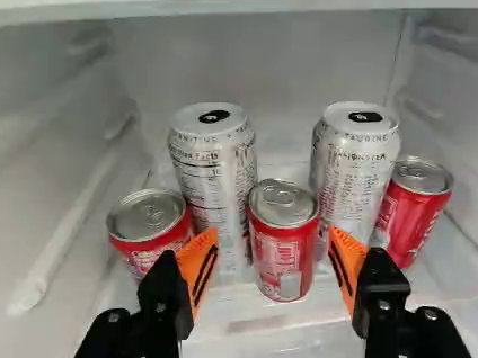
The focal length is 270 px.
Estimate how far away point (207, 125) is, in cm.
18.8
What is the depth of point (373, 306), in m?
0.121
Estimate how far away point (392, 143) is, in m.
0.186
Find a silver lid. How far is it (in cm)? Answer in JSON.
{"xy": [283, 203], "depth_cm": 20.2}
